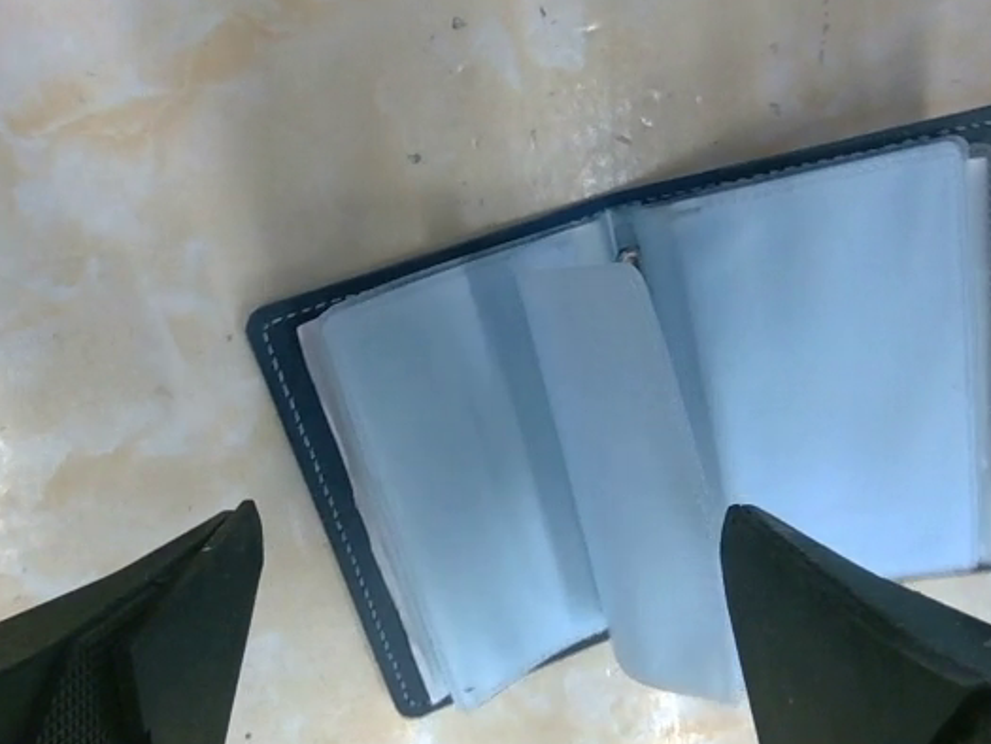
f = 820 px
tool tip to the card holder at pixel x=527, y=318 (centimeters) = 4.4
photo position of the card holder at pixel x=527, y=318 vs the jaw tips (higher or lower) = higher
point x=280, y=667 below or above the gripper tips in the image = below
